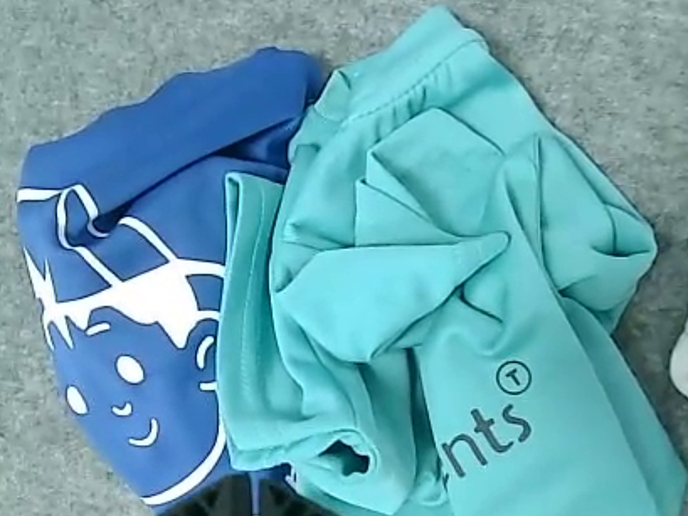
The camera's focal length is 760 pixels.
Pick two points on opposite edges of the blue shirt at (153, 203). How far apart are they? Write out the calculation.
Real size ≈ 15.2 cm
Edge pixels: (94, 446), (186, 72)
Apparent size = √((186 - 94)² + (446 - 72)²) = 385 px
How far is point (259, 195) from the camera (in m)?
0.274
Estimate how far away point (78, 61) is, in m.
0.346
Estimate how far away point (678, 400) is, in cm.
27.6
